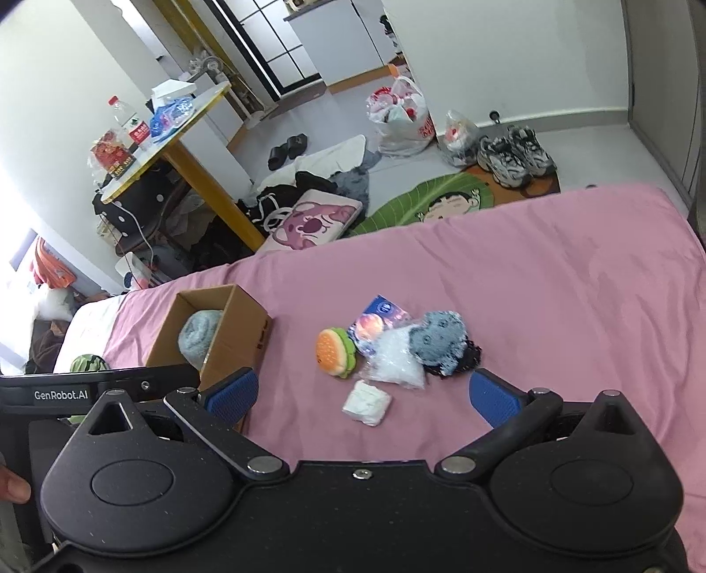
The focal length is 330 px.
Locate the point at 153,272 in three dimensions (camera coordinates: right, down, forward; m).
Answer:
(-1.007, -0.090, 1.362)

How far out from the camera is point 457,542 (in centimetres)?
3.7

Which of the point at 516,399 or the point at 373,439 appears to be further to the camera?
the point at 373,439

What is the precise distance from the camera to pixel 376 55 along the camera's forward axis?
1971mm

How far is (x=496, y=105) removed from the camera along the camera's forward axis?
111.3cm

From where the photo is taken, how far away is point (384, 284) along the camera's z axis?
17.73 inches

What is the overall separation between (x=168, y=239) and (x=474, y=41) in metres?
1.51

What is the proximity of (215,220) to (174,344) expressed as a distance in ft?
3.57

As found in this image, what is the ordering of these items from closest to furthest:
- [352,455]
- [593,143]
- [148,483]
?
[148,483] < [352,455] < [593,143]

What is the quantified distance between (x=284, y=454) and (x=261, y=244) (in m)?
1.05

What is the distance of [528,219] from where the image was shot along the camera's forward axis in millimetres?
395

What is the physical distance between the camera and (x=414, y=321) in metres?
0.39

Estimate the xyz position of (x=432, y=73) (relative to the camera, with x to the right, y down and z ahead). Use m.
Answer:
(0.268, -0.838, 1.052)

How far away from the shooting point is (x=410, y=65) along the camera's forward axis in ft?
3.42

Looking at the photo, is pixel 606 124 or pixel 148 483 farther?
pixel 606 124

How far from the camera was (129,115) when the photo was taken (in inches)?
27.79

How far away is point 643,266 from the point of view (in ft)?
0.92

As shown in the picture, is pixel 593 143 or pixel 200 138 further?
pixel 200 138

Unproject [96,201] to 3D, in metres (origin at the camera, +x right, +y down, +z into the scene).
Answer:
(-1.195, -0.404, 1.080)

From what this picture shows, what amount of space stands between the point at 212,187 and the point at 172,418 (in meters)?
1.17

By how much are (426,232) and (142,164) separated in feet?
2.49

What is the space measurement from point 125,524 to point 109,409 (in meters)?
0.05

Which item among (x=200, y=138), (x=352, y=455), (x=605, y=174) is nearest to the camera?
(x=352, y=455)
